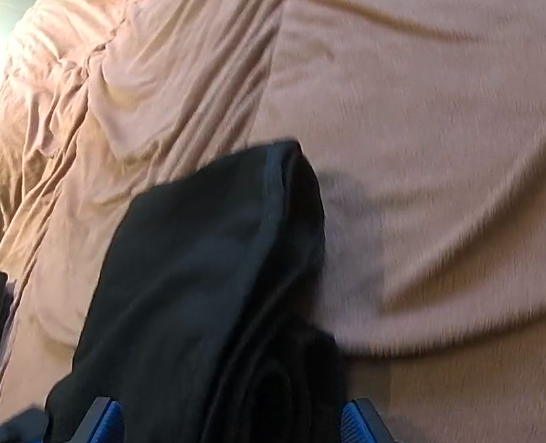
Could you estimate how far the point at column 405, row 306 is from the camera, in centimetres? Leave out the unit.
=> 12
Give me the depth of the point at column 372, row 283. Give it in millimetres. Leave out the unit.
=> 131
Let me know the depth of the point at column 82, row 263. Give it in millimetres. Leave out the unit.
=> 324
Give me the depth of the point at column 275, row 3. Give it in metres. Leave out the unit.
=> 0.27
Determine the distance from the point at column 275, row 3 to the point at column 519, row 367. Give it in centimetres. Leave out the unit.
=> 27
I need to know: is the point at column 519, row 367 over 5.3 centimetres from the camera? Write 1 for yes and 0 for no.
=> 1
